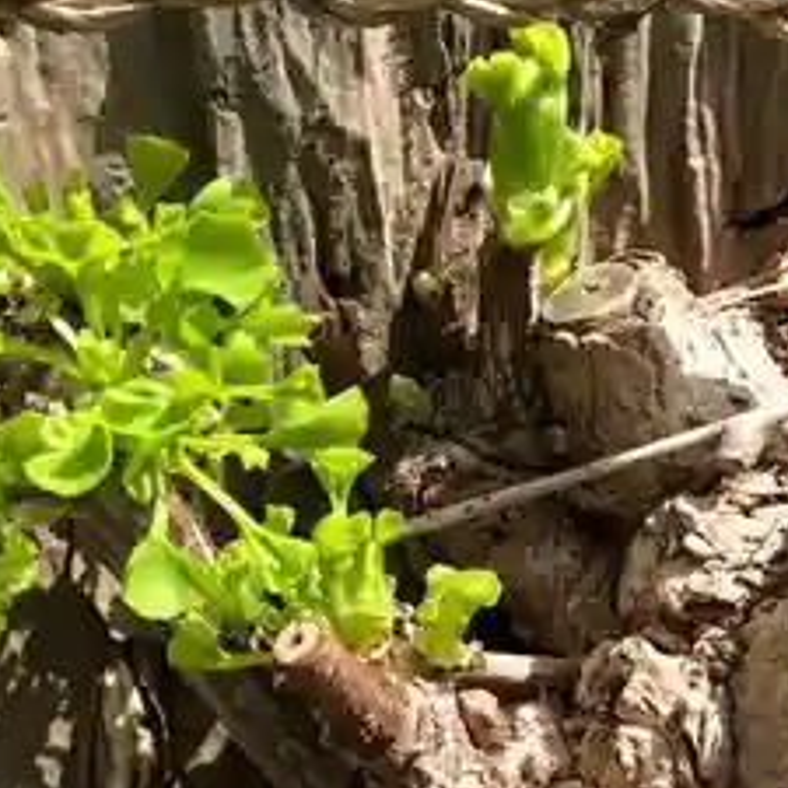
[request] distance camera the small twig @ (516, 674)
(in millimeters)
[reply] 478
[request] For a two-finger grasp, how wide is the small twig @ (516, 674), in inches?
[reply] 0.2
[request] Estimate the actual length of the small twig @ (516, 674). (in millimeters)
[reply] 22
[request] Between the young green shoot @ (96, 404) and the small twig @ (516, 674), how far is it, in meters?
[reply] 0.093
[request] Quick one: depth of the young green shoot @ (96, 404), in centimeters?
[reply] 43.1
